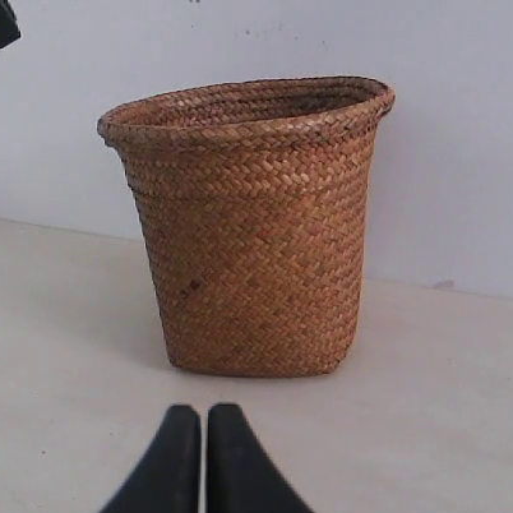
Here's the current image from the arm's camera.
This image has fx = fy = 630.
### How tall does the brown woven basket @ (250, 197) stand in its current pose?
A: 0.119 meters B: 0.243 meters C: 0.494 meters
B

